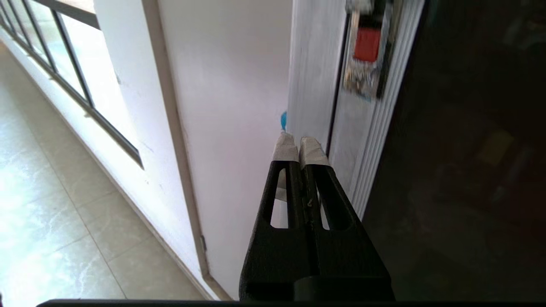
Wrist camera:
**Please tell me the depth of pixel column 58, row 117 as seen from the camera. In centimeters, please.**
about 261 centimeters

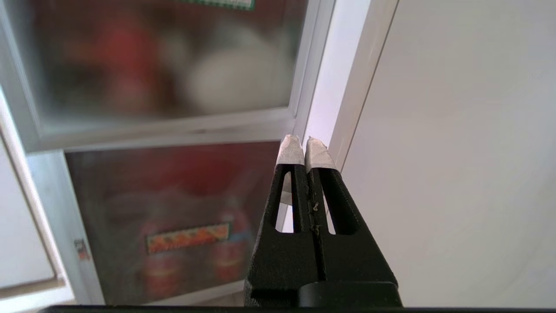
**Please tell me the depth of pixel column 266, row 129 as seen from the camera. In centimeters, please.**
about 81 centimeters

